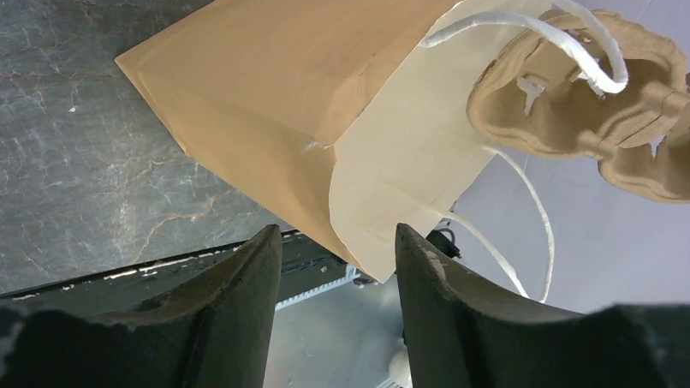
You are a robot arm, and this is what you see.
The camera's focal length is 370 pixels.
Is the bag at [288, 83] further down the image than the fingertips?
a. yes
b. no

b.

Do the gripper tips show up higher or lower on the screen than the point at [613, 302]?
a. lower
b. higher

b.

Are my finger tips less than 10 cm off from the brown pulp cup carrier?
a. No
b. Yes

a.

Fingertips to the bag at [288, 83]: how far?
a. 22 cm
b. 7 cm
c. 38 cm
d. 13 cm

b.

